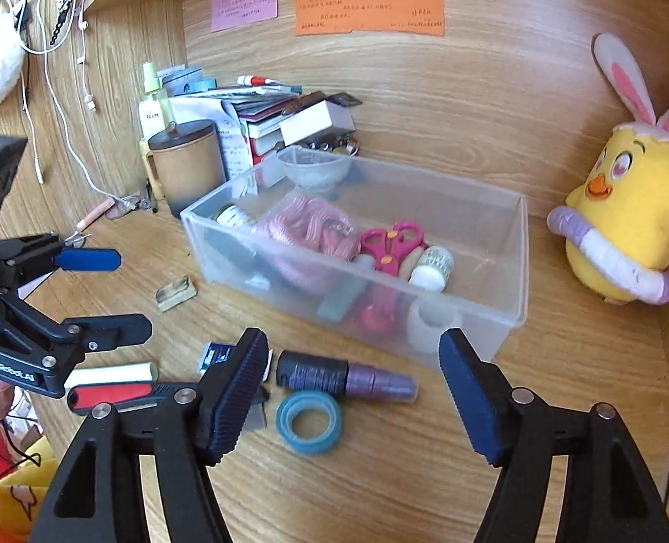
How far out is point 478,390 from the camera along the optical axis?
76 millimetres

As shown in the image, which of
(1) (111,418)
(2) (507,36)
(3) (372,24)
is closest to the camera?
(1) (111,418)

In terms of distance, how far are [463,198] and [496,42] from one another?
199 millimetres

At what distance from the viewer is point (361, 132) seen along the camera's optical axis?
0.400 m

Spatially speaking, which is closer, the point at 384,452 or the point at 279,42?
the point at 384,452

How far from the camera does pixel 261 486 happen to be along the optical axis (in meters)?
0.148

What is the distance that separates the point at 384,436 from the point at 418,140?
34.8 centimetres

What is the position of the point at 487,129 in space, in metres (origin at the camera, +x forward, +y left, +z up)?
(0.314, -0.185, 0.172)

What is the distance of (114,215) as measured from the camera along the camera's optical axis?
40.7 cm

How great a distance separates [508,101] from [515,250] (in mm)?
207

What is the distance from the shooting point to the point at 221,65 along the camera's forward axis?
0.429m

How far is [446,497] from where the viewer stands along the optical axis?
0.135 metres

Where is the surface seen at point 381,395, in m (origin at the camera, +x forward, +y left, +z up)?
(0.180, -0.028, -0.078)

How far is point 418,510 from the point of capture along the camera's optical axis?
13.1 centimetres

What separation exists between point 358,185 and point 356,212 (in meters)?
0.036

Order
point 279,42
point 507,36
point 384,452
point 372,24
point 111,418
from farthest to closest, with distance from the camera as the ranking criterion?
point 279,42, point 372,24, point 507,36, point 384,452, point 111,418

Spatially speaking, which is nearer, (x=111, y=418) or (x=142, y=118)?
(x=111, y=418)

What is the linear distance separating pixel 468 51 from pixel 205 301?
1.285ft

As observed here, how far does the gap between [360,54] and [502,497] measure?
0.436m

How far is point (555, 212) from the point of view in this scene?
241 millimetres

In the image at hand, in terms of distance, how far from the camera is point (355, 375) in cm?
18.2

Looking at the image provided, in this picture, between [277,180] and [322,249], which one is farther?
[277,180]

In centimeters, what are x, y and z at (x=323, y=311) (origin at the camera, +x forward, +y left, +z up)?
(22.5, 0.8, -3.0)
